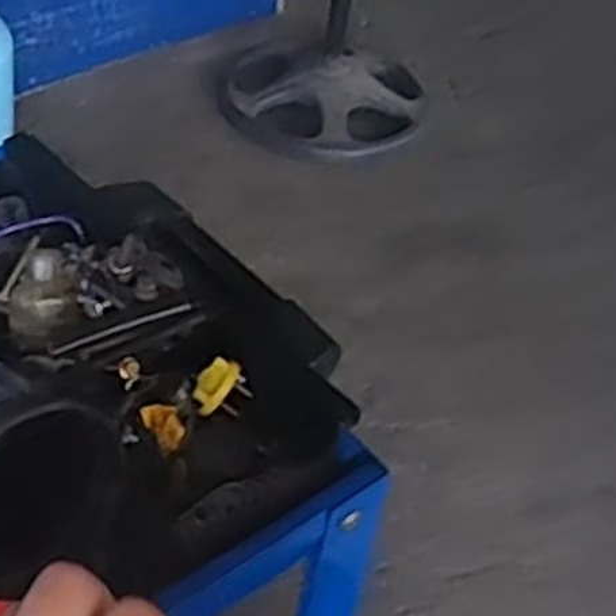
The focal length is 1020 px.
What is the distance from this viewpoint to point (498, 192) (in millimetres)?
1877

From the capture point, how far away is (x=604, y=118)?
6.362ft

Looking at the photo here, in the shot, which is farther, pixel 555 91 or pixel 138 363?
pixel 555 91

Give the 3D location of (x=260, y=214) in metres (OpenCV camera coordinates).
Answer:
(-0.085, -0.163, 1.782)

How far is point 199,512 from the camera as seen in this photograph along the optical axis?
50.1 centimetres

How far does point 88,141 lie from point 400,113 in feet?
1.86

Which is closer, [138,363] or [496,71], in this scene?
[138,363]

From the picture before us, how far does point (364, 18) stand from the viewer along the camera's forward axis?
2.15 metres

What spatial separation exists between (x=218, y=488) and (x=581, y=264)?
1445mm

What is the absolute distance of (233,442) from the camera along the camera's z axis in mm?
525

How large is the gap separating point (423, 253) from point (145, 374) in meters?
1.32

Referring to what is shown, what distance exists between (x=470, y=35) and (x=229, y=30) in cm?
46.9

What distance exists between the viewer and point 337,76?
1865 millimetres

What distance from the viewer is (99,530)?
0.49 m

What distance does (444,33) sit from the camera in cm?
208.4

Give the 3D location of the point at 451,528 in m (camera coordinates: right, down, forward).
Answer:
(0.180, 0.287, 1.384)

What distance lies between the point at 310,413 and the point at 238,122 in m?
1.42

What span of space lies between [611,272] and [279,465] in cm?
145.0

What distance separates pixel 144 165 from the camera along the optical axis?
178.7cm

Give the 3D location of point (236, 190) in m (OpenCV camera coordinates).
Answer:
(-0.127, -0.206, 1.784)
